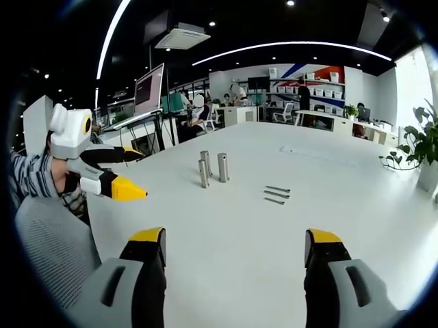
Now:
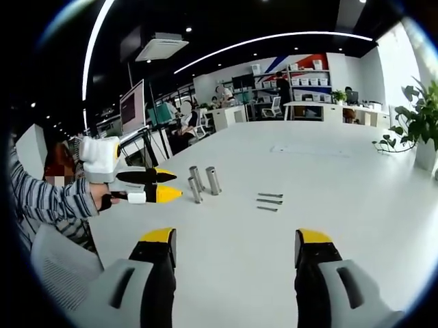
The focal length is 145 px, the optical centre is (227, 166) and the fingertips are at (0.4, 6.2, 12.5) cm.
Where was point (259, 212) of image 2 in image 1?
[266, 203]
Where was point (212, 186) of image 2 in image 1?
[221, 173]
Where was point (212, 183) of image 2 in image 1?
[221, 170]
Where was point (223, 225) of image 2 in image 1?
[229, 211]
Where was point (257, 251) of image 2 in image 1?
[262, 240]
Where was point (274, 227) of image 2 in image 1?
[279, 219]
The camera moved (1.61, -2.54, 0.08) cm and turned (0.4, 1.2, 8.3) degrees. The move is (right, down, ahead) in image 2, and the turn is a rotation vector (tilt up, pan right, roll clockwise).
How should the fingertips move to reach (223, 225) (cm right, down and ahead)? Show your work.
Match in image 1: (229, 211)
Lens distortion: too large to triangulate
Depth: about 23.9 cm
Right of the camera: about -0.7 cm
Down from the camera: about 10.3 cm
Offset = (right, down, depth) - fingertips = (-0.7, 10.3, 23.9) - (0.4, 6.2, 12.5) = (-1.1, 4.1, 11.4) cm
Between the fingers? no
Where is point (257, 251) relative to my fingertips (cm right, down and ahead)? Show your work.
Match in image 1: (262, 240)
Lens distortion: too large to triangulate
Depth: about 18.0 cm
Right of the camera: about 4.3 cm
Down from the camera: about 12.1 cm
Offset = (right, down, depth) - fingertips = (4.3, 12.1, 18.0) - (0.4, 6.2, 12.5) = (3.9, 5.9, 5.5) cm
Between the fingers? no
